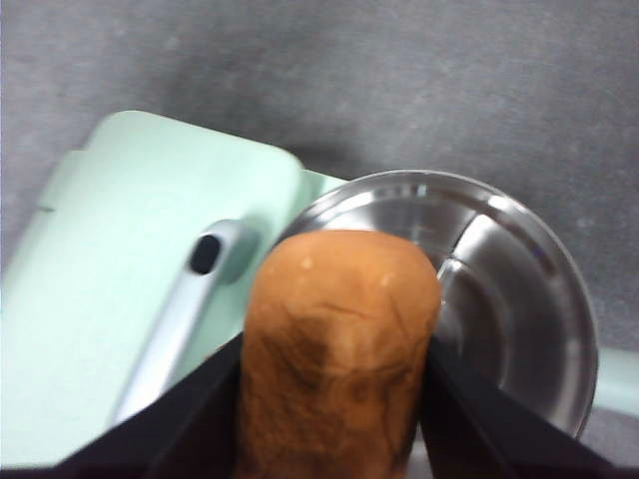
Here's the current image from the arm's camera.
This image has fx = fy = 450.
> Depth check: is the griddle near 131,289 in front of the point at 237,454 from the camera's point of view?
No.
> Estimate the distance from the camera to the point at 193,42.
17.7 in.
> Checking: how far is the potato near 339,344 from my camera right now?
3.4 in.
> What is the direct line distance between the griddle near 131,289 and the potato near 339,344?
9.2 in.
